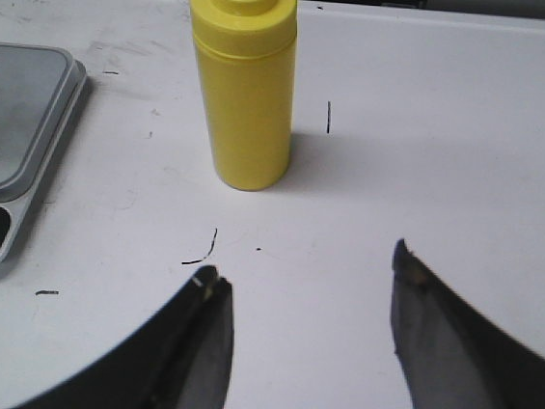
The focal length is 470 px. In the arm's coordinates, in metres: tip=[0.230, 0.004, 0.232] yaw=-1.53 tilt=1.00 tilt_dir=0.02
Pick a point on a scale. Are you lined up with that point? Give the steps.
Scale: at (40, 81)
Going straight down, the gripper lands: below the image
Offset right in the image ≈ -0.209 m
Offset up in the image ≈ 0.243 m
Image right, in the arm's axes = (cos(yaw), sin(yaw)) = (cos(-1.53), sin(-1.53)) = (0.041, -0.999)
Image up, in the arm's axes = (-sin(yaw), cos(yaw)) = (0.999, 0.041)
Move = offset right × image right + offset up × image up = -0.209 × (0.041, -0.999) + 0.243 × (0.999, 0.041) = (0.234, 0.219) m
New position = tip + move = (0.230, 0.004) + (0.234, 0.219) = (0.464, 0.223) m
Length of the move = √(0.234² + 0.219²) = 0.320 m
Lined up (within 0.02 m)? 0.320 ≥ 0.02, so no
